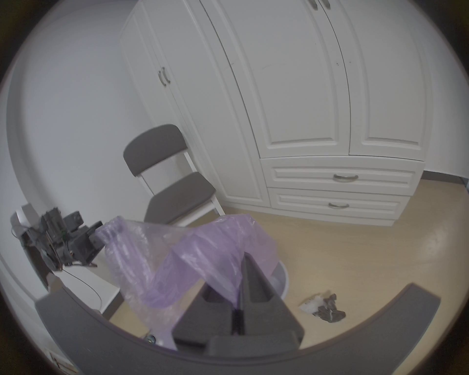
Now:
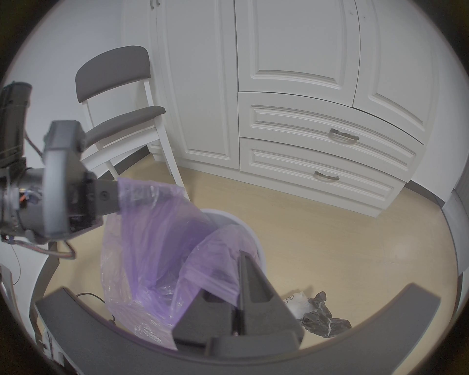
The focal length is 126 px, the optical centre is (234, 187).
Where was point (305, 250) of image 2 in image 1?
[325, 264]
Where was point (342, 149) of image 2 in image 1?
[346, 186]
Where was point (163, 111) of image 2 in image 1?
[215, 191]
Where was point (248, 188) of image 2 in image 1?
[280, 219]
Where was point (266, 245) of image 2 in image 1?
[296, 264]
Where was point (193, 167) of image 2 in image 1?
[234, 206]
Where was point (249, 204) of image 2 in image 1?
[282, 233]
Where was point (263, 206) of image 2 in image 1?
[292, 234]
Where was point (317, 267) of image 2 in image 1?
[335, 277]
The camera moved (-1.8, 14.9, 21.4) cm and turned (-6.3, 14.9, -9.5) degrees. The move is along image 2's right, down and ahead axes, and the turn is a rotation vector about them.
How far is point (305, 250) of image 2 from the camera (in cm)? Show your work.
Match in image 1: (325, 264)
Lens distortion: too large to triangulate
Depth by eye ≈ 40.1 cm
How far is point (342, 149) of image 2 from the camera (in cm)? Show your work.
Match in image 1: (346, 186)
Lens distortion: too large to triangulate
Depth by eye ≈ 36.2 cm
